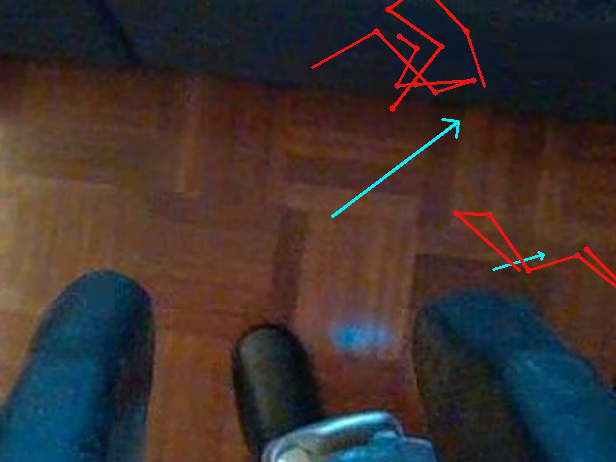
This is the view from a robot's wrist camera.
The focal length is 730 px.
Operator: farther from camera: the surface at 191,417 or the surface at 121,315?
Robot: The surface at 191,417.
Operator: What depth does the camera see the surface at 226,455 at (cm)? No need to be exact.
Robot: About 66 centimeters.
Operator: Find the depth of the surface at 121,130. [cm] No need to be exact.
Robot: About 67 centimeters.
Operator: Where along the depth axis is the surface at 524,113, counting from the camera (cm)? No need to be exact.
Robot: About 70 centimeters.
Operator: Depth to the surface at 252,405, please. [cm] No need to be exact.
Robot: About 64 centimeters.
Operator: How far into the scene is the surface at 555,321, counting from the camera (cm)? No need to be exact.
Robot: About 68 centimeters.
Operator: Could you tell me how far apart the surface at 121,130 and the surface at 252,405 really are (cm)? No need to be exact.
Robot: About 28 centimeters.
